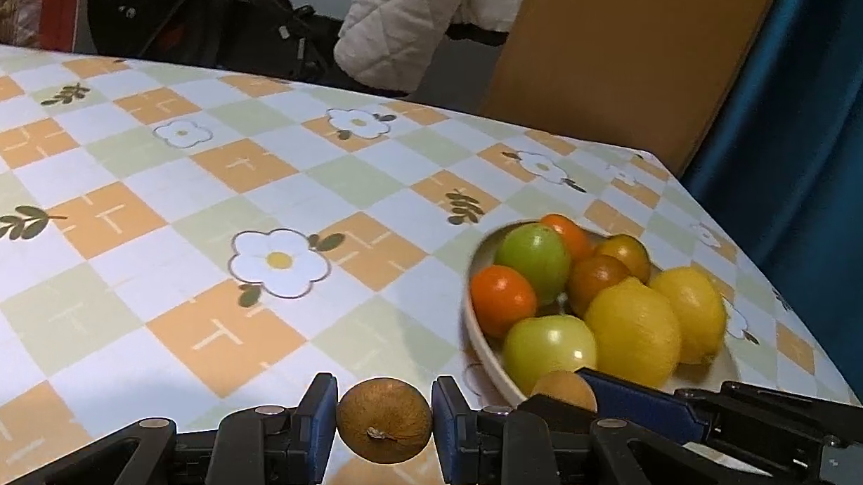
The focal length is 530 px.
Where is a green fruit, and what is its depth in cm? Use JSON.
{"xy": [532, 249], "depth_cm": 28.1}
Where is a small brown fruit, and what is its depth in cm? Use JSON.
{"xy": [384, 417], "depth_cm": 13.5}
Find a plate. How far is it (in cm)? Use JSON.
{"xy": [723, 370], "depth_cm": 28.2}
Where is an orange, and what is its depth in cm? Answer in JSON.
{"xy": [500, 293], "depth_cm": 25.5}
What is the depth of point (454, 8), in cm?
77.3
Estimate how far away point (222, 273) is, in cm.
26.3
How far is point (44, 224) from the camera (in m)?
0.249
